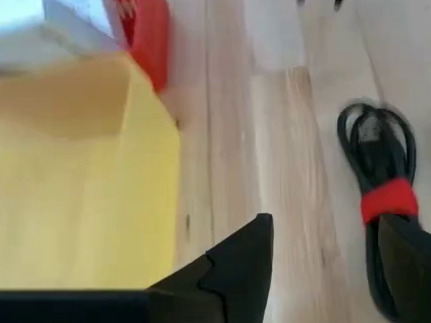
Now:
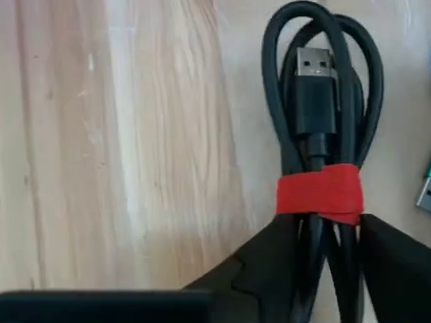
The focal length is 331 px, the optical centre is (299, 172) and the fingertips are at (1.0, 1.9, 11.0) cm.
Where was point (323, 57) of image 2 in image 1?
[375, 130]
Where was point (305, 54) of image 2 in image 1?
[363, 130]
